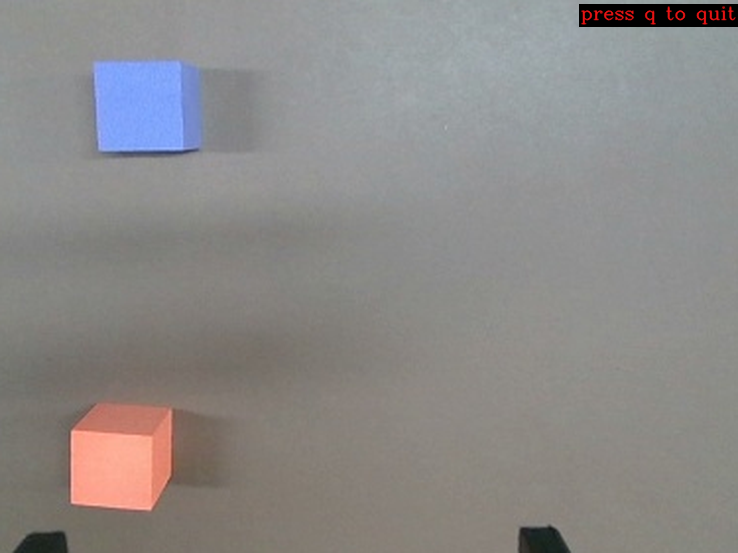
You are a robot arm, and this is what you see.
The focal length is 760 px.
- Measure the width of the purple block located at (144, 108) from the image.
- The span of the purple block located at (144, 108) from edge to edge is 2.9 inches.
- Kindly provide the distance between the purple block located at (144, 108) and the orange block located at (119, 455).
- The purple block located at (144, 108) and the orange block located at (119, 455) are 10.0 inches apart.
